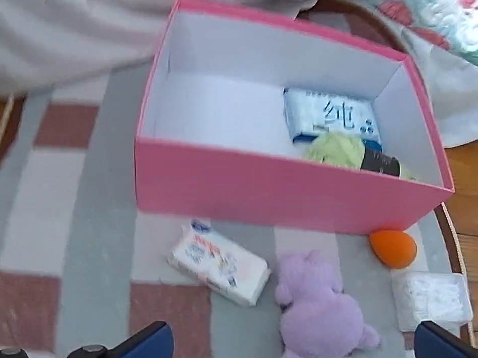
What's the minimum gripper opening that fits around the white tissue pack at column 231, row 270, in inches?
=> My estimate is 1.8 in.
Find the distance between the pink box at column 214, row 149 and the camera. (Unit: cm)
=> Close to 25.9 cm.
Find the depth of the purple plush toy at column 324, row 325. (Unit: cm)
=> About 30.7 cm.
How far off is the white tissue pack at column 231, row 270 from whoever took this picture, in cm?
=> I'd say 31.8 cm.
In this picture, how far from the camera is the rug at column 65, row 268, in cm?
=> It's 28.7 cm away.
